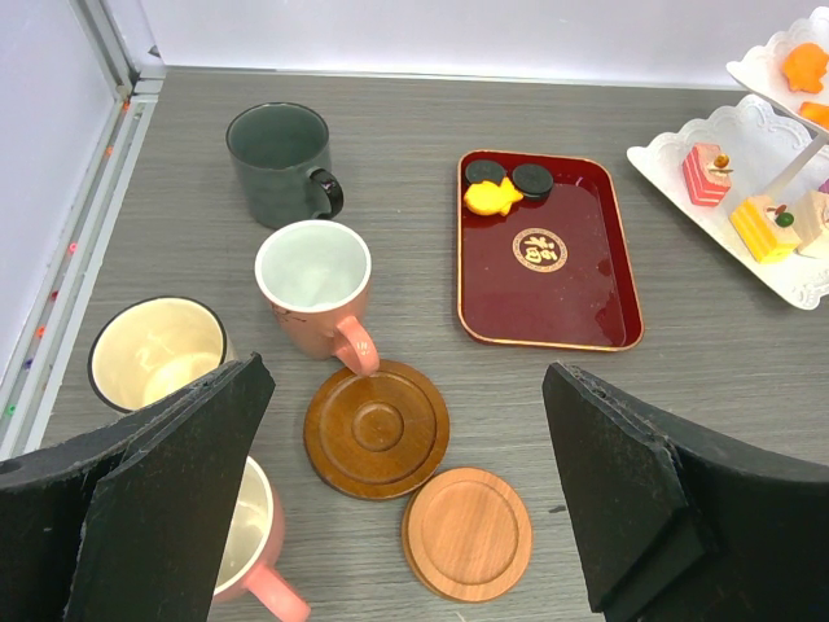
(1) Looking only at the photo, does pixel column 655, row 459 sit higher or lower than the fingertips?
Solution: Lower.
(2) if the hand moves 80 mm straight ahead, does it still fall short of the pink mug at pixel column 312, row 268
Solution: Yes.
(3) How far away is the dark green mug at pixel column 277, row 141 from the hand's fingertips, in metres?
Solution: 0.41 m.
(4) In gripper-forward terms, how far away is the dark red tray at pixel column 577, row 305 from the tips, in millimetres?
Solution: 228 mm.
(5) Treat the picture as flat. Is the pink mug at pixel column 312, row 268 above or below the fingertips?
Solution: Above.
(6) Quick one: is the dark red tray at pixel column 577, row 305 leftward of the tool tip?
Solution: No.
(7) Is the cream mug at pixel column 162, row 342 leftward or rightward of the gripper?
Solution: Left.
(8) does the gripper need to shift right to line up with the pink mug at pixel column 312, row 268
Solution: No.
